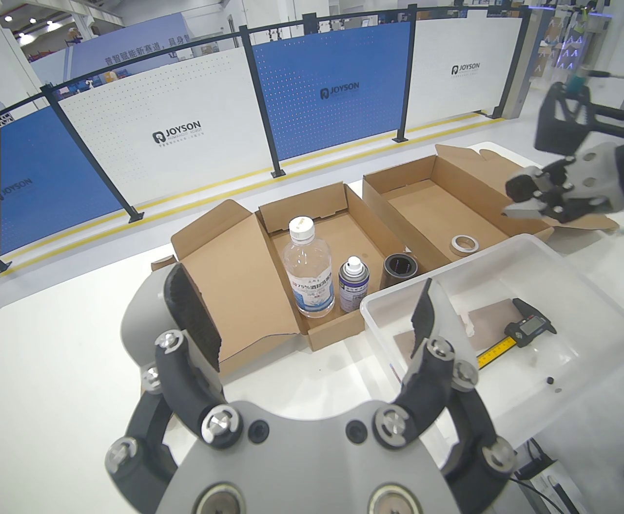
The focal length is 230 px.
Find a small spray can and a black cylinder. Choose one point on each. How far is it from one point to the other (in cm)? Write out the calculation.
Small spray can: at (351, 284), depth ≈ 33.5 cm
Black cylinder: at (397, 270), depth ≈ 37.8 cm
Gap across the image ≈ 8.4 cm
Depth gap = 37.8 - 33.5 = 4.3 cm
Total distance = sqrt(gap across the image^2 + depth gap^2) = sqrt(8.4^2 + 4.3^2) = 9.4 cm
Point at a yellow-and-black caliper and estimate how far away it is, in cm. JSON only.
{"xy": [521, 331], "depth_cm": 32.5}
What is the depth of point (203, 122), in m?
1.944
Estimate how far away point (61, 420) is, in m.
0.334
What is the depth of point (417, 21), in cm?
184.2
